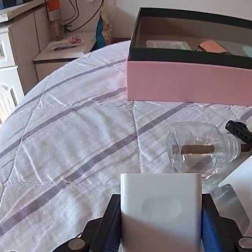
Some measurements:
- Find out if the round table at pixel (x=61, y=135) is farther than 0.43m from the camera
[A] Yes
[B] No
- B
- Find out if the spot at pixel (x=76, y=219) is farther than 0.2m from the camera
[A] No
[B] Yes
- A
- Find out if the spot at pixel (x=54, y=156) is farther than 0.3m from the camera
[A] No
[B] Yes
- A
